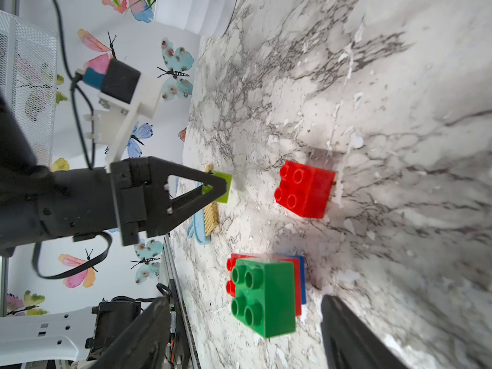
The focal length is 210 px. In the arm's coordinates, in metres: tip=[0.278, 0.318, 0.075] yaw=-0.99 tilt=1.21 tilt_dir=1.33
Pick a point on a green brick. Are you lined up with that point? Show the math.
Green brick: at (263, 296)
Where the gripper would land if lowered straight down: (273, 307)
Gap right in the image ~ -0.003 m
Gap up in the image ~ 0.004 m
Image right, in the arm's axes = (cos(yaw), sin(yaw)) = (cos(-0.99), sin(-0.99)) = (0.549, -0.836)
Image up, in the arm's axes = (-sin(yaw), cos(yaw)) = (0.836, 0.549)
Move = gap right * image right + gap up * image up = -0.003 * (0.549, -0.836) + 0.004 * (0.836, 0.549) = (0.002, 0.005) m
Goal = tip + move = (0.278, 0.318) + (0.002, 0.005) = (0.280, 0.323) m
Length of the move = sqrt(0.002**2 + 0.005**2) = 0.005 m
Lined up (within 0.02 m)? 0.005 < 0.02, so yes
